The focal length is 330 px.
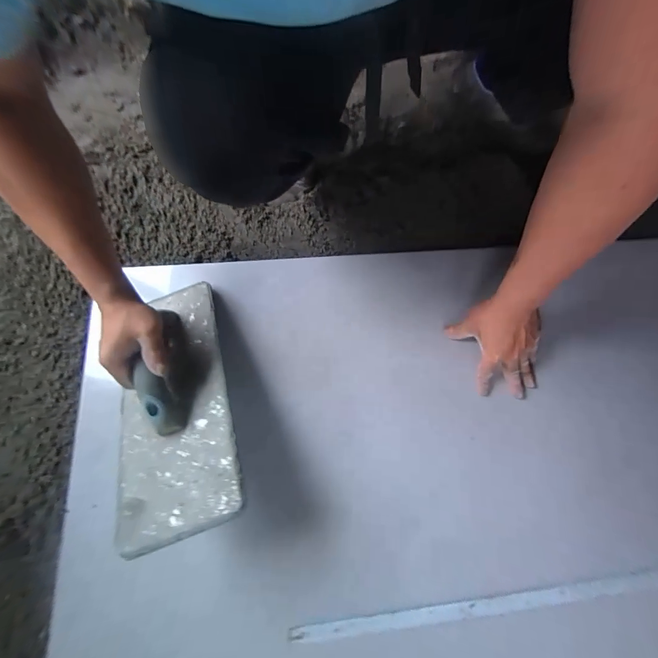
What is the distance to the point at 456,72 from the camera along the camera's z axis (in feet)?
2.01

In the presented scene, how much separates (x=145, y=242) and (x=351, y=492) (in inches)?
21.40

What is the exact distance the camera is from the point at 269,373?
0.52 meters

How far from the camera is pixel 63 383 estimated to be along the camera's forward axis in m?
0.52

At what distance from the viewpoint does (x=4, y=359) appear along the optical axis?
0.54 m

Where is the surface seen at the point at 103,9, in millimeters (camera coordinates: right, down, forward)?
(-514, -727, 747)

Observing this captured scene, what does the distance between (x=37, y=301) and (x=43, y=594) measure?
0.44m

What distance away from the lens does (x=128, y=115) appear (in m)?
0.74

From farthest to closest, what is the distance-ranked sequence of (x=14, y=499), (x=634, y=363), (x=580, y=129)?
1. (x=634, y=363)
2. (x=14, y=499)
3. (x=580, y=129)

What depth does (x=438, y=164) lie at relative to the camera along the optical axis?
0.64m

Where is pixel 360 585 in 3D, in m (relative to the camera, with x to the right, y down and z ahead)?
(0.043, 0.353, 0.452)

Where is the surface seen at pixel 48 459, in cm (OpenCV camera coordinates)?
(-42.5, 19.7, 49.6)

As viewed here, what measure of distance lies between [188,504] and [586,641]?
1.930 ft

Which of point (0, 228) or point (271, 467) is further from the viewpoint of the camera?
point (0, 228)

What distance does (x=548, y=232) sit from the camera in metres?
0.30

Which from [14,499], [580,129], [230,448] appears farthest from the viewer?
[14,499]

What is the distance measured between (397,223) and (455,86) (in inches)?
11.91

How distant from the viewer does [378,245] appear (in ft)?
1.85

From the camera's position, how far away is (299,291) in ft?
1.78

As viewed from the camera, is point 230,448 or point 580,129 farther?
point 230,448

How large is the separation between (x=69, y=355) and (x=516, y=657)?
2.735 ft

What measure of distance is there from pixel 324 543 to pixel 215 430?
0.24m
